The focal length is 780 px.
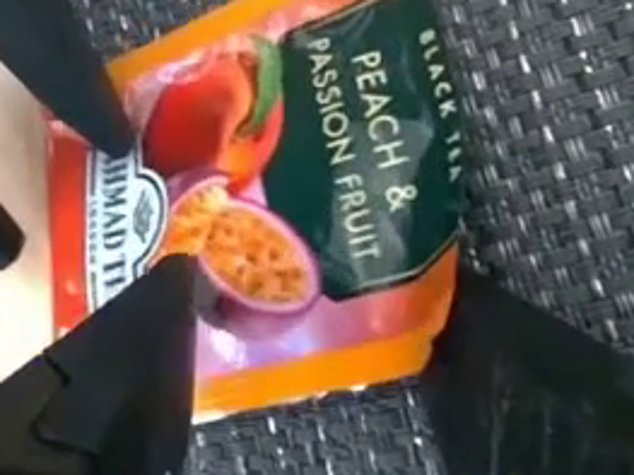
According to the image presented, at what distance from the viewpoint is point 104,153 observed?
125mm

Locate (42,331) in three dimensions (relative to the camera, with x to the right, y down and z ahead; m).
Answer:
(-0.052, 0.018, 0.145)

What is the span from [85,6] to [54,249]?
47 mm

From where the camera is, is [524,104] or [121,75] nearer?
[524,104]

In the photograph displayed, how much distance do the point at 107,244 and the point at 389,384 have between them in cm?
4.9

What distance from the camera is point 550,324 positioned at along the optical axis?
0.08 m

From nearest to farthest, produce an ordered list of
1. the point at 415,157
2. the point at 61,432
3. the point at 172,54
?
the point at 61,432
the point at 415,157
the point at 172,54

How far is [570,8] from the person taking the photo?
10.7 centimetres

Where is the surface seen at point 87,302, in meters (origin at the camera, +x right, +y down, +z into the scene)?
(-0.037, 0.010, 0.126)

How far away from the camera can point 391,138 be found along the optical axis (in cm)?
10.6

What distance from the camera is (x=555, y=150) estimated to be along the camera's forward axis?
0.350 ft

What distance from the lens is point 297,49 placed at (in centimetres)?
11.5

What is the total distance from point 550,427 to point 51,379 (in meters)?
0.04

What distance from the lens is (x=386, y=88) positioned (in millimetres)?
108

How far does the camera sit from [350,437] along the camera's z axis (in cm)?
11.6

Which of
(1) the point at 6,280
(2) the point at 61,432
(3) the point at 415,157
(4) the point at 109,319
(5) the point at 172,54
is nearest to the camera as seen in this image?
(2) the point at 61,432

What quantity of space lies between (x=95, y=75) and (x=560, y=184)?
0.07m

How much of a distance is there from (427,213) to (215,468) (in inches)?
2.13

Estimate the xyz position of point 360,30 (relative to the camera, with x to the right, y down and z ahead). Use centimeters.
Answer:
(0.6, -3.0, 11.2)

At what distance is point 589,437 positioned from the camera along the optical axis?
68mm

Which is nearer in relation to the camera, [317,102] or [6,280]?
[317,102]

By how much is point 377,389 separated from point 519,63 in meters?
0.05
